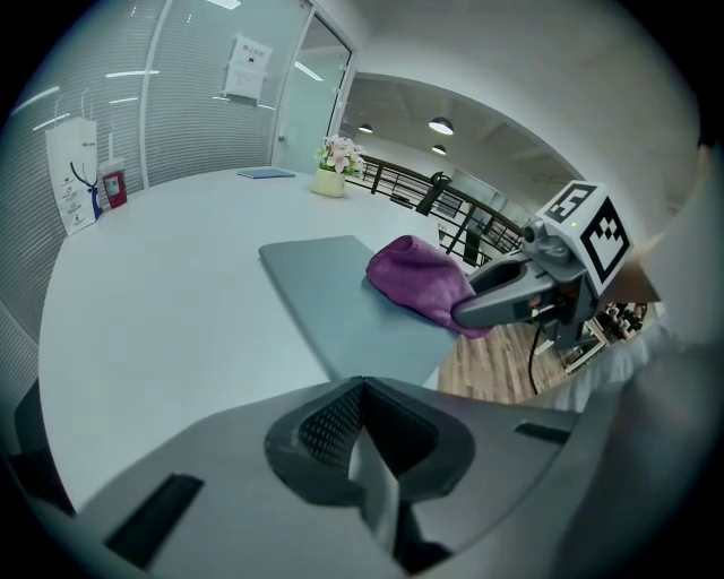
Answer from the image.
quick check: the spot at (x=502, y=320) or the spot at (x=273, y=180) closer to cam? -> The spot at (x=502, y=320), by the look of it.
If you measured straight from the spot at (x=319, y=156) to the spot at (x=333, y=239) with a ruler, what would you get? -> Somewhere around 16.1 inches.
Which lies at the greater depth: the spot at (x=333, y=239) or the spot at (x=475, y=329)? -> The spot at (x=333, y=239) is the farther one.
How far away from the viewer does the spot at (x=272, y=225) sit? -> Estimated at 10.2 inches.
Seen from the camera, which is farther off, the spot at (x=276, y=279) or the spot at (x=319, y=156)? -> It's the spot at (x=319, y=156).
